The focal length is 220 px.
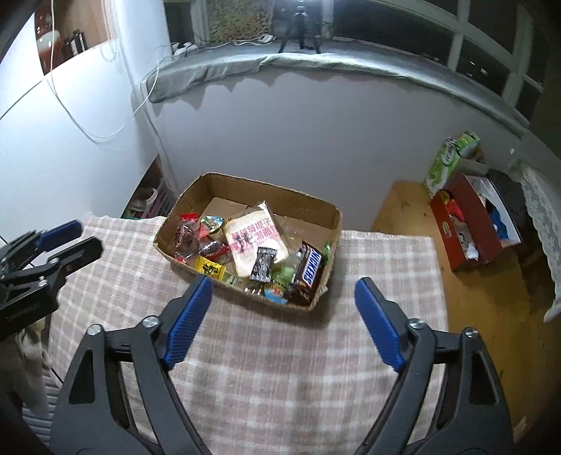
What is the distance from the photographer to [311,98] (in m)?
0.561

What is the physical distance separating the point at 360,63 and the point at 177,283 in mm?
684

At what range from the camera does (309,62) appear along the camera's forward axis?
465 mm

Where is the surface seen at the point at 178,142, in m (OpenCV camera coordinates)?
(-0.390, -0.298, 0.711)

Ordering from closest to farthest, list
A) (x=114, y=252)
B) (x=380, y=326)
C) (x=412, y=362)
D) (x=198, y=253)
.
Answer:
(x=412, y=362), (x=380, y=326), (x=198, y=253), (x=114, y=252)

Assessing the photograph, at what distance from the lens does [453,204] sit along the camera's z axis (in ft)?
1.970

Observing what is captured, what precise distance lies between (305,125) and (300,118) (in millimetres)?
28

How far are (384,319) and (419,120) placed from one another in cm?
73.0

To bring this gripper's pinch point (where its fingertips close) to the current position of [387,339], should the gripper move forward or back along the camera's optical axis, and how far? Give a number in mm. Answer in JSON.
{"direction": "back", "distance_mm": 58}

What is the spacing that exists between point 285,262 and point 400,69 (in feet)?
2.181

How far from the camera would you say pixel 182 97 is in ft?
1.854

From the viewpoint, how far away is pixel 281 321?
11.15 inches

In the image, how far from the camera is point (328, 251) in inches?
12.41

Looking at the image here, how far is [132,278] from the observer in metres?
0.316

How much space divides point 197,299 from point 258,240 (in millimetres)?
216

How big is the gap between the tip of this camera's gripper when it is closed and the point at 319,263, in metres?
0.171

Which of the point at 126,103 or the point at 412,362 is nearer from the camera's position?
the point at 412,362

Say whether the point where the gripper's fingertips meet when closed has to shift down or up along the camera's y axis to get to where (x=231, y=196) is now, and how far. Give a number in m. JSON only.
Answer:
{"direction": "up", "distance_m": 0.082}

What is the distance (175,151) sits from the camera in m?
0.746

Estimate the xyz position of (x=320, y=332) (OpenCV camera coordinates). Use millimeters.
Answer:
(55, 156, 271)

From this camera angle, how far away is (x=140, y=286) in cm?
30.8

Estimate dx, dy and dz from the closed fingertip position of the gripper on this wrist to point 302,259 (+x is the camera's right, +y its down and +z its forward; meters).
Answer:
(0.027, 0.015, 0.163)

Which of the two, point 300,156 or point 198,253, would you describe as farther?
point 300,156

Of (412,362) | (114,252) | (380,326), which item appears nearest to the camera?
(412,362)

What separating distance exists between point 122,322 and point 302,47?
2.884ft

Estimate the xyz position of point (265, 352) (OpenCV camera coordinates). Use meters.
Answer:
(-0.022, 0.180, 0.256)
